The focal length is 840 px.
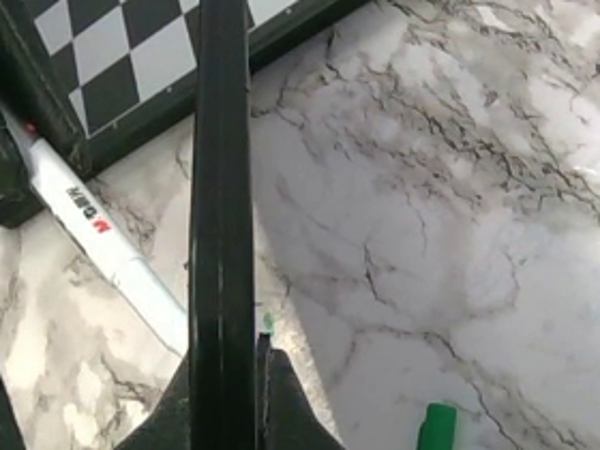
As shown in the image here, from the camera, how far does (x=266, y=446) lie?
0.10m

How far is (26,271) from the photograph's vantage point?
457mm

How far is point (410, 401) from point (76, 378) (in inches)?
7.02

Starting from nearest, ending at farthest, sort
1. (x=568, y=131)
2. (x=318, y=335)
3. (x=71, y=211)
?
(x=71, y=211)
(x=568, y=131)
(x=318, y=335)

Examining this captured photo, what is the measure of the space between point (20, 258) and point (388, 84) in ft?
0.75

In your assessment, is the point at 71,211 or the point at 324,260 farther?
the point at 324,260

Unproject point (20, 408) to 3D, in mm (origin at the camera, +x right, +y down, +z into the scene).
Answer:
(-143, 94, 423)

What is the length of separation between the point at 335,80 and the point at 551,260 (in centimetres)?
13.7

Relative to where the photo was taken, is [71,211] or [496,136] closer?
[71,211]

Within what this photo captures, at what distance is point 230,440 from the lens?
90 mm

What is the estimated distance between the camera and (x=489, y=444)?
297mm

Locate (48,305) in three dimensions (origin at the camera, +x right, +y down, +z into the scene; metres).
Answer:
(-0.132, 0.042, 0.438)

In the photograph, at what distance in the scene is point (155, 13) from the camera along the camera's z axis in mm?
440

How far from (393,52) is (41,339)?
0.23m

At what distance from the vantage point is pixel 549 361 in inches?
11.68

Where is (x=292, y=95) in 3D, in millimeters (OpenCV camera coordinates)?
(-4, -61, 402)

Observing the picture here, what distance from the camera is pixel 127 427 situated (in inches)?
15.07

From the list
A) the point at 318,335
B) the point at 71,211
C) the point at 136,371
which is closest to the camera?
the point at 71,211

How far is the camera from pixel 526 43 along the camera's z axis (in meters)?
0.35

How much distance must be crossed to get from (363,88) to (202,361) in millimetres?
301

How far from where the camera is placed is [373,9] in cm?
39.5

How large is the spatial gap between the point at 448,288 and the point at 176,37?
19.5cm
